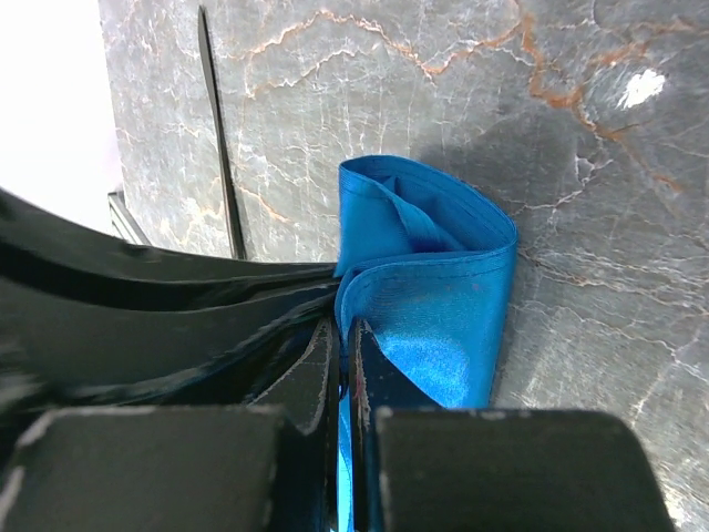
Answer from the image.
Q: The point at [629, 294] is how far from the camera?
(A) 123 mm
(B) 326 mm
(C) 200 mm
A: (A)
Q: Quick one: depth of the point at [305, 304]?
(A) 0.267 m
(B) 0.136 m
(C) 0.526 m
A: (B)
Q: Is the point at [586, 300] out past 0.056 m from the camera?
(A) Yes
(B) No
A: (A)
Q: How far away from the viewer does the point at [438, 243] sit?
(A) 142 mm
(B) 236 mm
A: (A)
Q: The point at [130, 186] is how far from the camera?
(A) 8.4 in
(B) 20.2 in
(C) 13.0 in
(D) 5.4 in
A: (B)
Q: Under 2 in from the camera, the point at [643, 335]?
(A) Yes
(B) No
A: (B)
